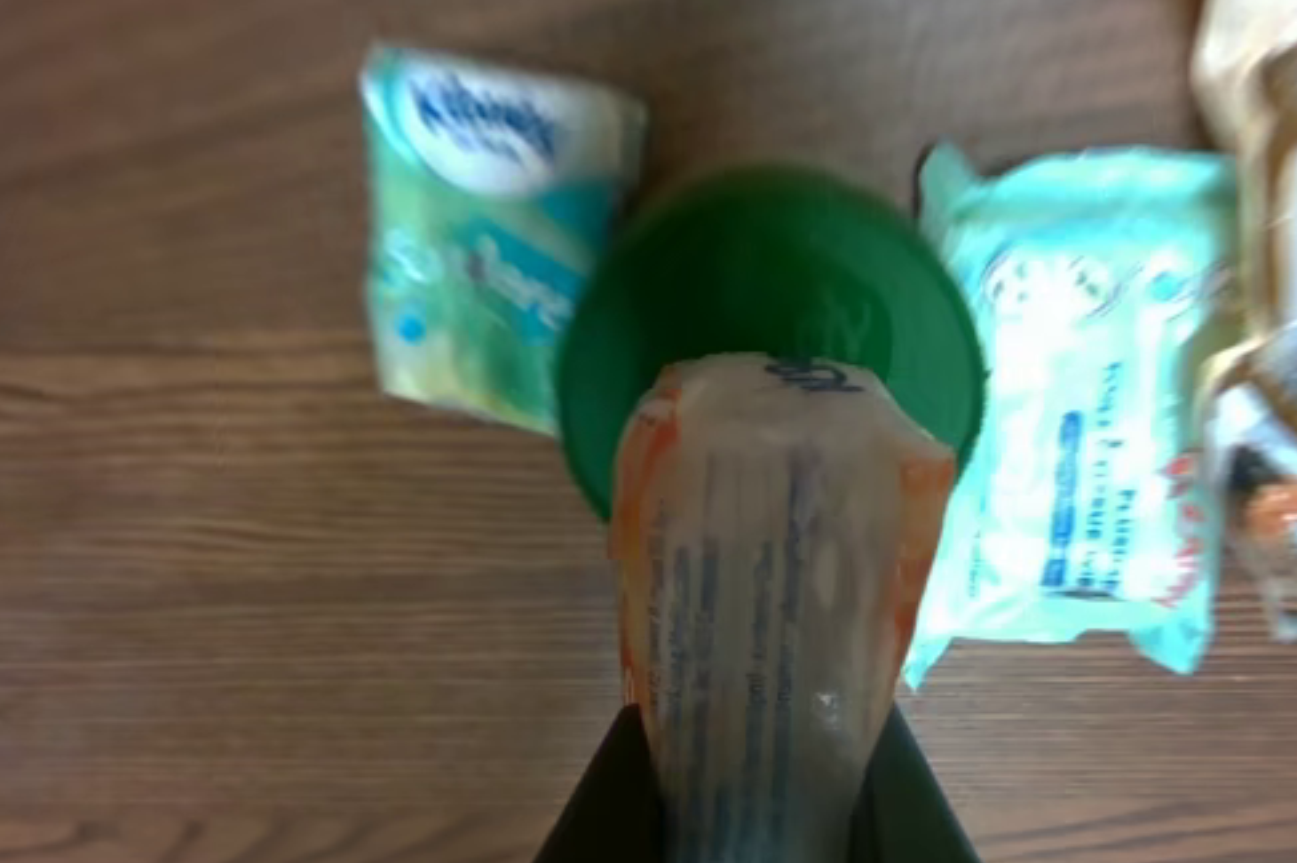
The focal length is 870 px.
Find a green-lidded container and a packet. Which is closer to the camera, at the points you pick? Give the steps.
Green-lidded container: pixel (768, 265), depth ≈ 11.9 cm
Packet: pixel (1082, 241), depth ≈ 18.2 cm
Compare the depths: 11.9 < 18.2
Closer: green-lidded container
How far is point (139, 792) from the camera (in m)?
0.283
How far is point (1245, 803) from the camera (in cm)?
26.3
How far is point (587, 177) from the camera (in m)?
0.173
